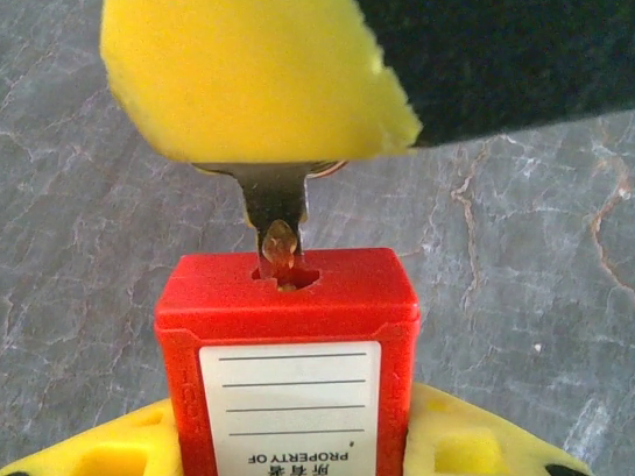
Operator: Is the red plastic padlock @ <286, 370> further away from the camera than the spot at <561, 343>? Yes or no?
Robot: no
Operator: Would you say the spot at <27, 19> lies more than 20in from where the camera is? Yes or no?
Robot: no
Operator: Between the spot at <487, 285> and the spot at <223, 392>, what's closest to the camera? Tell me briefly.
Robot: The spot at <223, 392>.
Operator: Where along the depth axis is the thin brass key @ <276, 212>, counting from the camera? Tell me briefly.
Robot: I'd say 2.6in.
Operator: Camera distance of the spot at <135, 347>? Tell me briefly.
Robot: Estimated at 7.9in.
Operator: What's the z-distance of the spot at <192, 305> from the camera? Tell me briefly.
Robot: Roughly 2.6in from the viewpoint.
